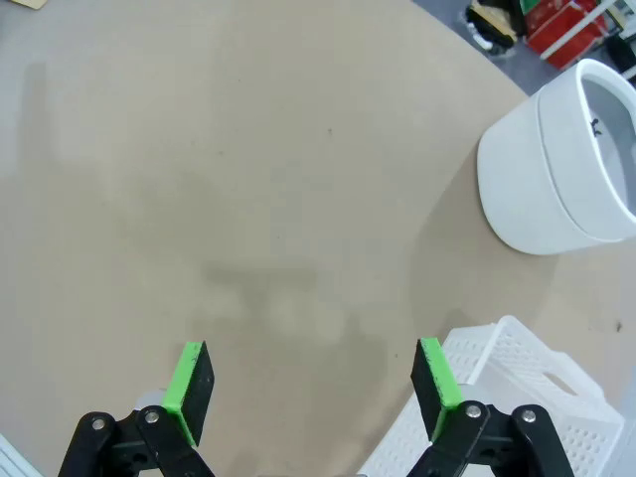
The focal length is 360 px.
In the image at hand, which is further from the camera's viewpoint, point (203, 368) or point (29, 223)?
point (29, 223)

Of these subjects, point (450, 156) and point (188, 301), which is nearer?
point (188, 301)

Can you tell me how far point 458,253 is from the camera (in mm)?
288

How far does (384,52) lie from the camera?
0.305 m

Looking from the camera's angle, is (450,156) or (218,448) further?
(450,156)

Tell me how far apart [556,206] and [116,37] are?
0.399 metres

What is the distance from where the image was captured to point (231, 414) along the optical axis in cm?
23.8

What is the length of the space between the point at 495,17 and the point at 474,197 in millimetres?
1690

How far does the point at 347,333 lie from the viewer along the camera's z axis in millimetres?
262

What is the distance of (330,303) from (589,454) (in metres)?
0.287

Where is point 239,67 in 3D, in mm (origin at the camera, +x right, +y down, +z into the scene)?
(-68, -155, 277)

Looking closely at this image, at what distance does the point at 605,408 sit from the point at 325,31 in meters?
0.428

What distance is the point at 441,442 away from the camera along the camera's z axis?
0.255 ft

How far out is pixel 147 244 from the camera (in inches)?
9.65

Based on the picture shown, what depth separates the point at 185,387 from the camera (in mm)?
103

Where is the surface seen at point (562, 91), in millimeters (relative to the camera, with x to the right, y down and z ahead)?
(166, -107, 189)

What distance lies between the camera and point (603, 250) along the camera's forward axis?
1.075 ft

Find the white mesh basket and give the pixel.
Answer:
(517, 398)
